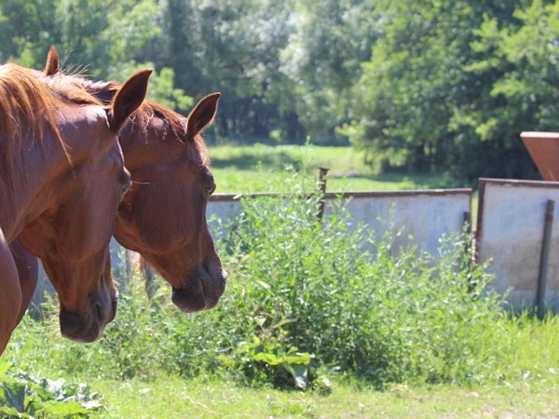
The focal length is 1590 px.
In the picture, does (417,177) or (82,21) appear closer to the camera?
(82,21)

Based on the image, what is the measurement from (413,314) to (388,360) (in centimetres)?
82

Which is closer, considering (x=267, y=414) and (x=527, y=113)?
(x=267, y=414)

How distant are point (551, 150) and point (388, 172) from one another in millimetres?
41380

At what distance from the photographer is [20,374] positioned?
9611 mm

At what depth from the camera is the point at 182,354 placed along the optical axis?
481 inches

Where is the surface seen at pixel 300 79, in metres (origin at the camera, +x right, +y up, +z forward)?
(0.98, 6.06, 74.07)

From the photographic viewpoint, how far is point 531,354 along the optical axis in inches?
560

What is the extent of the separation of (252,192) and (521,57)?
28664mm

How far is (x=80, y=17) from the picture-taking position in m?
43.6

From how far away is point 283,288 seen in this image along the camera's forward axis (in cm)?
1282

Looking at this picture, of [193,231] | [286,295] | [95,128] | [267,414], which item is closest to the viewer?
[95,128]

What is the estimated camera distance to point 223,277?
28.0ft

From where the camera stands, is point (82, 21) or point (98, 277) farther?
point (82, 21)

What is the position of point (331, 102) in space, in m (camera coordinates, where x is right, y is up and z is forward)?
(2.21, 4.57, 68.02)

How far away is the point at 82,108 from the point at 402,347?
7.80 metres

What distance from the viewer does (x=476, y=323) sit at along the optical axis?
1377cm

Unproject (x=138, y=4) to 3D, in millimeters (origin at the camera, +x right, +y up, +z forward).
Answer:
(-5100, 7423, 57396)

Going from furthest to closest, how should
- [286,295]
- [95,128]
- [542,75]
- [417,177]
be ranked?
[417,177]
[542,75]
[286,295]
[95,128]

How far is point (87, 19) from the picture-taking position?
1720 inches

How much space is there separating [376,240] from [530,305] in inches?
90.4

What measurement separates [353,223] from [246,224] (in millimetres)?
2106

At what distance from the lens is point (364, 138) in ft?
192
